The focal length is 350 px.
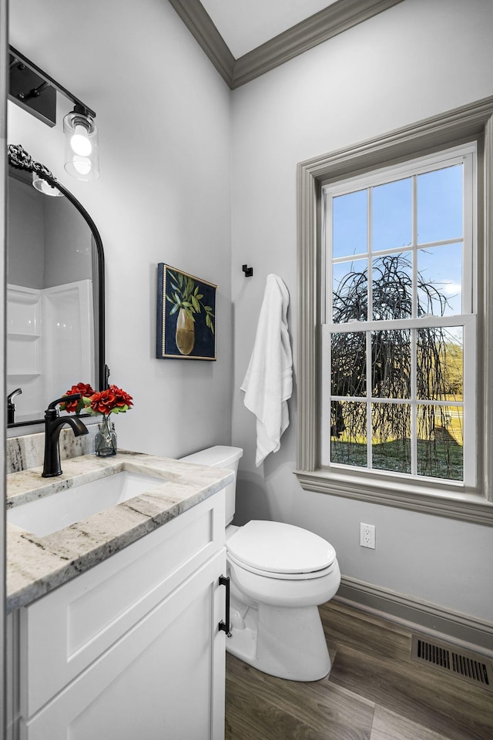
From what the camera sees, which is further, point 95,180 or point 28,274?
point 95,180

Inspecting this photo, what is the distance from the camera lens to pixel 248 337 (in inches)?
81.6

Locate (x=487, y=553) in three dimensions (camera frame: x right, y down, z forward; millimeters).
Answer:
(1001, 762, 1459)

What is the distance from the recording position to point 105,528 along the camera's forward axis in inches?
26.6

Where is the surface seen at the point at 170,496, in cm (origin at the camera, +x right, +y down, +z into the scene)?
(-18, 30, 84)

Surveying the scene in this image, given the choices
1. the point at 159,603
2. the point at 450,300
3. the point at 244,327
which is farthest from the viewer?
the point at 244,327

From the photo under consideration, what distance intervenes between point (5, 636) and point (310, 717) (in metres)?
1.36

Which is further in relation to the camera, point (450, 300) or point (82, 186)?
point (450, 300)

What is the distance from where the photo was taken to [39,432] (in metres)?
1.09

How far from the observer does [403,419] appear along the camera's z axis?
1.72 m

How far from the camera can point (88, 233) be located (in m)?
1.24

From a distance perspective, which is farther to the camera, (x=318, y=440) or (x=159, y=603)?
(x=318, y=440)

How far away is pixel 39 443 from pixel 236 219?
1642 millimetres

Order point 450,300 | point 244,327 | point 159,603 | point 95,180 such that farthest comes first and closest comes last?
point 244,327 > point 450,300 > point 95,180 > point 159,603

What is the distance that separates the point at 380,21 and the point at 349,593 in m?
2.77

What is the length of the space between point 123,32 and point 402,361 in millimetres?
1834

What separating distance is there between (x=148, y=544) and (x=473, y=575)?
148 cm

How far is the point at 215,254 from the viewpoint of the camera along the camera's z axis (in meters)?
1.99

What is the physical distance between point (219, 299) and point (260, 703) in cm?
177

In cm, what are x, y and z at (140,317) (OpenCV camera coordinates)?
(-44, -22, 148)

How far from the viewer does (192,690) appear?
868 millimetres

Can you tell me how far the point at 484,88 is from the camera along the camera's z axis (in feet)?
4.78

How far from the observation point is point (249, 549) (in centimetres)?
138
